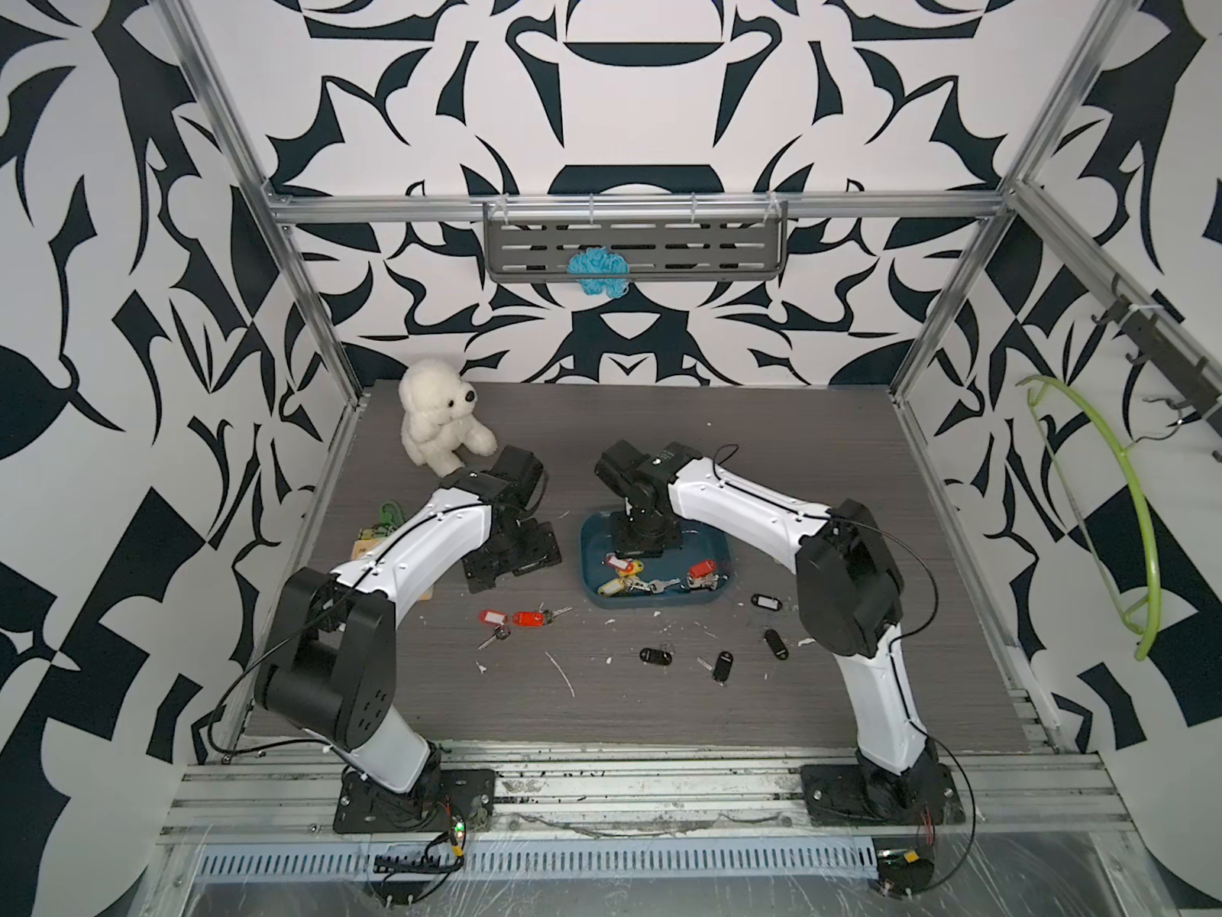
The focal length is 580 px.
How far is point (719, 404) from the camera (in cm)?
126.2
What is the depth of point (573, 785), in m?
0.769
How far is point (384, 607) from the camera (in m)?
0.460
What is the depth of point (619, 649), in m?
0.882
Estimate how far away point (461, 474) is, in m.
0.662
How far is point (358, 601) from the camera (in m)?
0.470
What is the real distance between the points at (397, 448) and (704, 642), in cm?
65.0
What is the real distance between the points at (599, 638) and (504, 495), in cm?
36.9
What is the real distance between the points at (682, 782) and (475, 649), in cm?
34.9
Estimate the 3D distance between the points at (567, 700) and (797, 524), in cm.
46.8
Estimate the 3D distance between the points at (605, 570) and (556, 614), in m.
0.107
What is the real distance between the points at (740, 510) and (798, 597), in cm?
10.3
